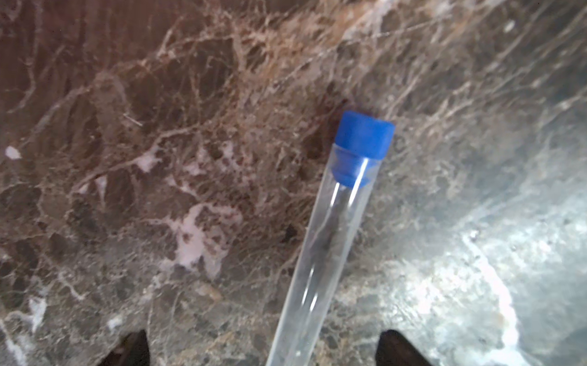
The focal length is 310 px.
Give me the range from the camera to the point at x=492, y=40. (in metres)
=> 0.10 m
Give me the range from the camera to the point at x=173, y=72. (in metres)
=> 0.10 m
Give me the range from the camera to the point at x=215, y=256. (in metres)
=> 0.12 m
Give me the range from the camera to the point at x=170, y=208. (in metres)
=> 0.12 m
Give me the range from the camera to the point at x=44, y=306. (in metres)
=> 0.14 m
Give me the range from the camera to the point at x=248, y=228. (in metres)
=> 0.12 m
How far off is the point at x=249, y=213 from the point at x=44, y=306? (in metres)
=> 0.11 m
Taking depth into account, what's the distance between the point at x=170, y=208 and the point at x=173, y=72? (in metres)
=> 0.05 m
